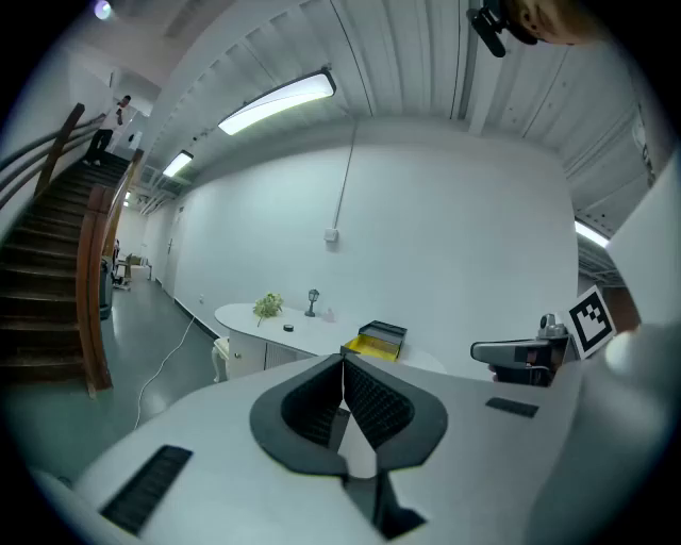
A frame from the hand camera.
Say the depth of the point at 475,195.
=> 84.3 cm
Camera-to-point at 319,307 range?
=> 115.0 cm
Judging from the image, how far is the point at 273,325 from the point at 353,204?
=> 96.4 cm
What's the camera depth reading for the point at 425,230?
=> 95.1 cm
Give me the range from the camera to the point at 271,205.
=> 141.0 cm
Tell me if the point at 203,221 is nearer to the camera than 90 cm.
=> no
